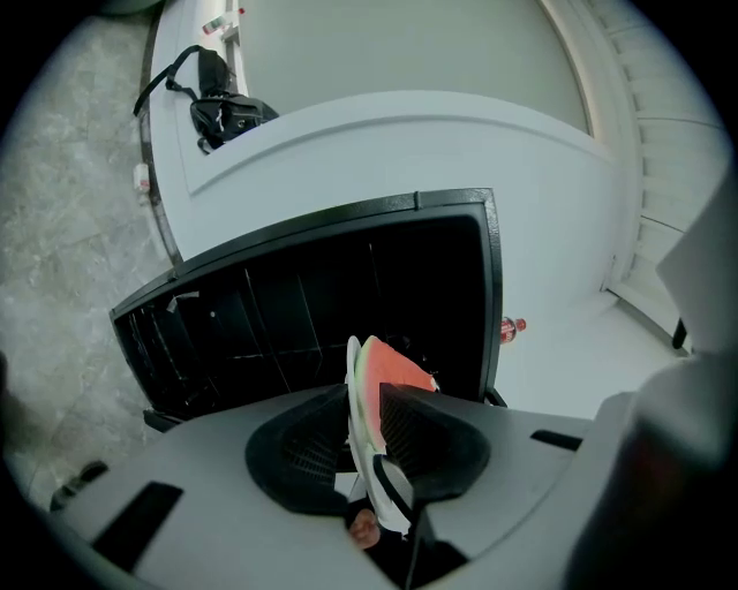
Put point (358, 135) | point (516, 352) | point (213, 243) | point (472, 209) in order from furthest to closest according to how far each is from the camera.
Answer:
1. point (516, 352)
2. point (213, 243)
3. point (358, 135)
4. point (472, 209)

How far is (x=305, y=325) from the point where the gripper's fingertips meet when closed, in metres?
0.482

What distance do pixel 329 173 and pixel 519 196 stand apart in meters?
0.674

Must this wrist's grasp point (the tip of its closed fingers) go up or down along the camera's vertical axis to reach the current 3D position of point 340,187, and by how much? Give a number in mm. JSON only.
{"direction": "up", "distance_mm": 377}

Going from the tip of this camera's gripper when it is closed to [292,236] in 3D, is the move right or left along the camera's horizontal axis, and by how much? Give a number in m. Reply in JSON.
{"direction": "left", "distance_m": 0.103}

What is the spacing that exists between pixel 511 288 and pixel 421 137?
0.625m

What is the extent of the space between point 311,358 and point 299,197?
51.0cm

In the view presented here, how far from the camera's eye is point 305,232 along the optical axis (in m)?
0.200

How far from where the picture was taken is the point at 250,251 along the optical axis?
20.4 cm

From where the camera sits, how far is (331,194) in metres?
0.469

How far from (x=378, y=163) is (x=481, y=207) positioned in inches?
15.41

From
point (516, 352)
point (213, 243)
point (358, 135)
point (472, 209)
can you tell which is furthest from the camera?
point (516, 352)

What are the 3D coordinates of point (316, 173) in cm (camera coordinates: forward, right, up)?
(44.7, -15.6, 36.9)

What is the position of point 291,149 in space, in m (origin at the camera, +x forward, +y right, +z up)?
(0.415, -0.238, 0.453)

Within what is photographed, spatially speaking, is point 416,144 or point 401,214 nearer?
point 401,214

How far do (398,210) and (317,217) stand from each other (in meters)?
0.098

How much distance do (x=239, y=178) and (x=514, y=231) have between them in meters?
0.978

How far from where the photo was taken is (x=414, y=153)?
0.435m

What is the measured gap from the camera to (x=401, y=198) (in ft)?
0.635

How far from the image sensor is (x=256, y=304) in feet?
1.679

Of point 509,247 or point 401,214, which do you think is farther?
point 509,247

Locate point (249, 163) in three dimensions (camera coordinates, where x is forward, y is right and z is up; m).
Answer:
(0.417, -0.385, 0.433)

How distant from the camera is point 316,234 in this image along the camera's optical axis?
201 millimetres

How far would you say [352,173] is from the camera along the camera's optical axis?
0.452 meters

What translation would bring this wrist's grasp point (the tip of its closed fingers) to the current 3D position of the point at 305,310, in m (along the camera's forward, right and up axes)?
(0.414, -0.206, 0.008)

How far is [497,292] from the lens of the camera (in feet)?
0.728
